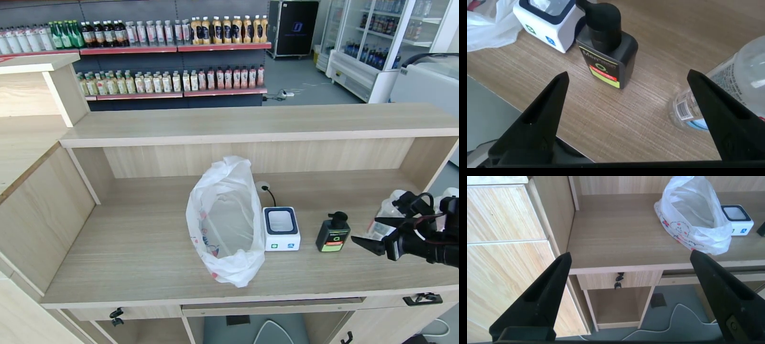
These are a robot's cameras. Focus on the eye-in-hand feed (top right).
**Guess how far the surface at (x=677, y=145) is from the lens. [cm] Number only.**
22.6

**how far the surface at (x=554, y=58) from the surface at (x=603, y=75)
[cm] Number only.**
10.8

**does the surface at (x=557, y=53) sit further than 20 centimetres away from the lens**
yes

